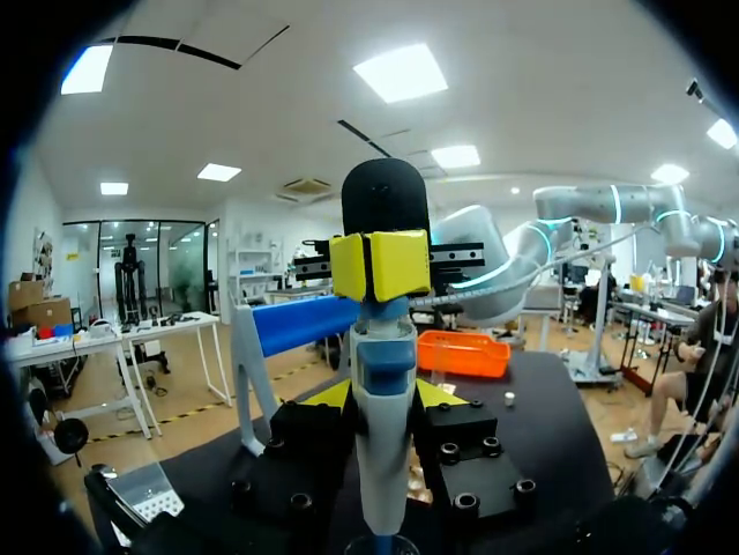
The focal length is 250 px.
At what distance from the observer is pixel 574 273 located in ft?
13.07

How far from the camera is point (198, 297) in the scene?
4.61 metres

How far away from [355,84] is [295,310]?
2145 mm

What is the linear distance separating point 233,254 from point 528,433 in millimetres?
5046

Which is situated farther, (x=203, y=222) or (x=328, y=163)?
(x=203, y=222)

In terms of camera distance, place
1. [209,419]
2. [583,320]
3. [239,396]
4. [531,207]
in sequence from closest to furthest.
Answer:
[239,396], [209,419], [583,320], [531,207]

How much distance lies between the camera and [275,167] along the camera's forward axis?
10.118ft

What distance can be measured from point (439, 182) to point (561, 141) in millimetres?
2250

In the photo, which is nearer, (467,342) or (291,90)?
(467,342)

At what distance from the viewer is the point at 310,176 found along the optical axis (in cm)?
362.4

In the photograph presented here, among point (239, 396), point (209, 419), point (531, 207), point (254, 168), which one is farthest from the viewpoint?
point (531, 207)

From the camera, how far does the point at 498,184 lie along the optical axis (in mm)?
3714

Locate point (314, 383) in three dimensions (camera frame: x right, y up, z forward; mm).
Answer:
(-643, -890, 2163)

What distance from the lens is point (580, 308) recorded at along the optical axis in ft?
10.98

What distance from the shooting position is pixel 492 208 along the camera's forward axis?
4.84m

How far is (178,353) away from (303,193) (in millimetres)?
3642

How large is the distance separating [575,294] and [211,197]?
705.0 centimetres

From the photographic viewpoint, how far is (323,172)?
353.6 centimetres

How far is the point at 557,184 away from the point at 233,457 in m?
4.88

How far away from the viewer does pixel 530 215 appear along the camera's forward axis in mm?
4478

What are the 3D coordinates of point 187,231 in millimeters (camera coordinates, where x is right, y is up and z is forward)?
(-4517, 1347, 4258)

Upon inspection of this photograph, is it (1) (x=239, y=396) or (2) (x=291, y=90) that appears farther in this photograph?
(2) (x=291, y=90)

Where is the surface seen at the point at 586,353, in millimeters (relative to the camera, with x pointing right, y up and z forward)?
(2357, -733, 2042)
